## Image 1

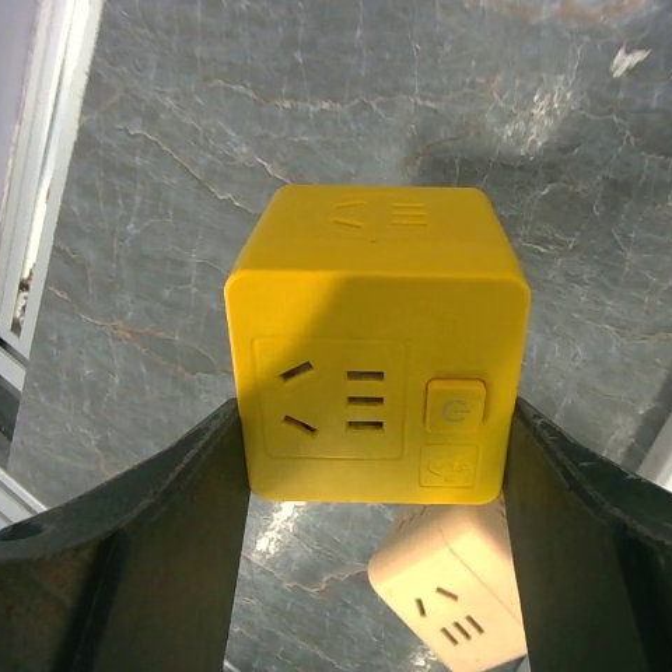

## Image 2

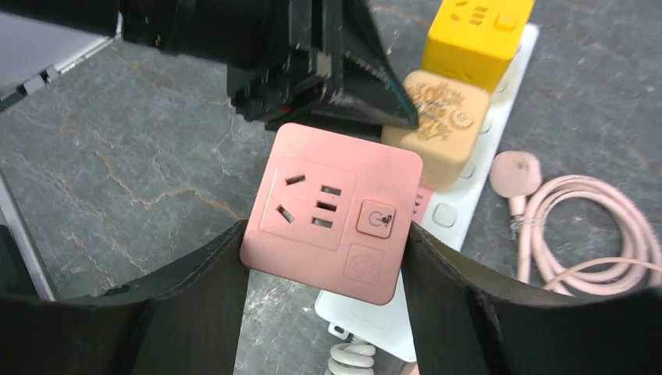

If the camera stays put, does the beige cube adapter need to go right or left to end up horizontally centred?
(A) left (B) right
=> (A) left
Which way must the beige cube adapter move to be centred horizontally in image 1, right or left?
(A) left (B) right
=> (A) left
